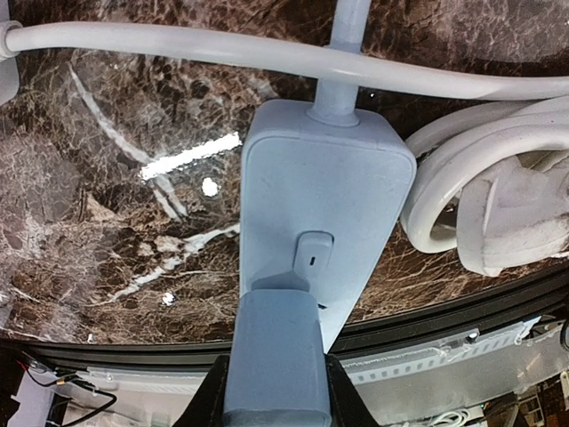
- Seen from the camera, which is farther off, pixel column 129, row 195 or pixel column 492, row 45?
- Pixel column 129, row 195
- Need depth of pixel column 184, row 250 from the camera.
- 5.2 inches
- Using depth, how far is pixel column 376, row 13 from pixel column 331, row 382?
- 4.0 inches
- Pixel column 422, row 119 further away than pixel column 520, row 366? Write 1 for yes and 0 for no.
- 0
